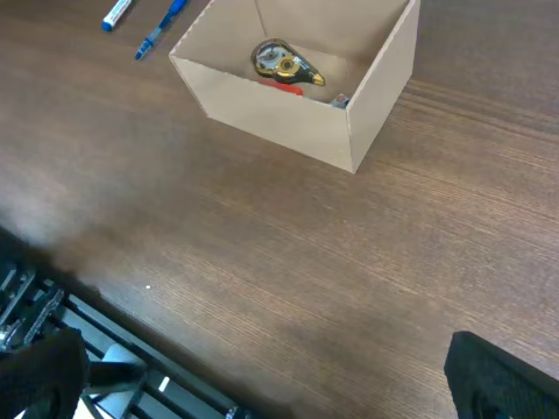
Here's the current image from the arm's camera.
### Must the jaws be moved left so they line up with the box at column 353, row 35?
No

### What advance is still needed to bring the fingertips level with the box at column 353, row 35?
36.9 cm

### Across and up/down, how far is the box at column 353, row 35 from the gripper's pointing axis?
Right: 8.8 cm, then up: 7.2 cm

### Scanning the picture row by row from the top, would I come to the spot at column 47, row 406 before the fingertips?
No

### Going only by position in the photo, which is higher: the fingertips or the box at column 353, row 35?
The box at column 353, row 35

